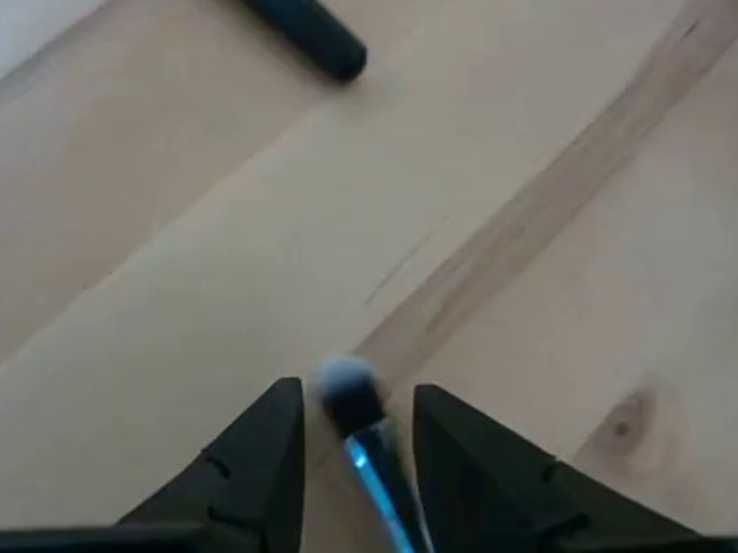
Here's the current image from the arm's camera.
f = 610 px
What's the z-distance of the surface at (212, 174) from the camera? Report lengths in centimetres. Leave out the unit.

12

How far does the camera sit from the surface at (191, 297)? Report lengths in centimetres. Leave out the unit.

12

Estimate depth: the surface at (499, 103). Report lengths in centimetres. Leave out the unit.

14

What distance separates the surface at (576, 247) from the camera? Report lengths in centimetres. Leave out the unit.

13

